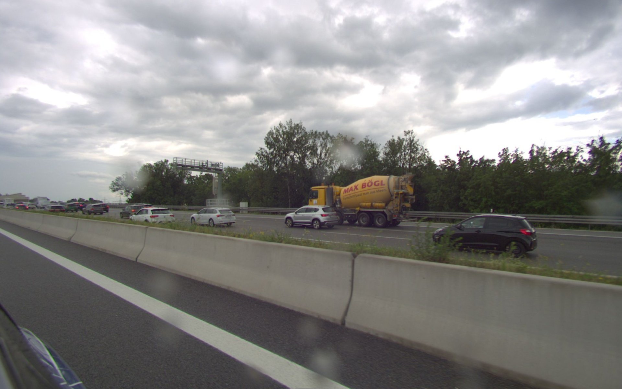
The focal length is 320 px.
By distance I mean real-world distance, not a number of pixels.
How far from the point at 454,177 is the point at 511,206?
41.6 feet

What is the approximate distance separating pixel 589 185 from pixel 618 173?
455 cm

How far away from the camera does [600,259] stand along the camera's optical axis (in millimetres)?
10666

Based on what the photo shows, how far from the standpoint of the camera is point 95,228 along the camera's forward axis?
10371mm

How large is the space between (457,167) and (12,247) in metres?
66.2

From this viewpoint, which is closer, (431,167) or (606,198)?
(606,198)

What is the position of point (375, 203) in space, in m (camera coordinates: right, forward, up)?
(5.04, 23.43, -0.73)

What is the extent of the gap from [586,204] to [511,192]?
1082 cm

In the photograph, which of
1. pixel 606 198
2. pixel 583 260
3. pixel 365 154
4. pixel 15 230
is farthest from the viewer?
pixel 365 154

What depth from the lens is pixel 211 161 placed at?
175ft

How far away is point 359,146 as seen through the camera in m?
66.6

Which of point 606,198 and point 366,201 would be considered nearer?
point 366,201

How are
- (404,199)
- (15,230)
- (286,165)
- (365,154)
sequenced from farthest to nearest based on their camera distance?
(286,165), (365,154), (404,199), (15,230)

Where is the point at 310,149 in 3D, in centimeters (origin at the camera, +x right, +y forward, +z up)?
(102, 6950, 924)

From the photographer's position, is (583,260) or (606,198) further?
(606,198)

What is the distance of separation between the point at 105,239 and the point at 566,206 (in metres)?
56.0

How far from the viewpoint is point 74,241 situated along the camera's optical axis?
11.2m

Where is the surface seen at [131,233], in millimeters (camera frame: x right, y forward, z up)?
(-4549, 8407, -1004)

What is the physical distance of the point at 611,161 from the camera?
47278 millimetres

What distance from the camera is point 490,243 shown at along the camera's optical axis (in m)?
12.2

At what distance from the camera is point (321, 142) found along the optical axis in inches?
3046

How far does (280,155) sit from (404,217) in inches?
2061

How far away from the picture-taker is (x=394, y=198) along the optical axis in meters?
23.3
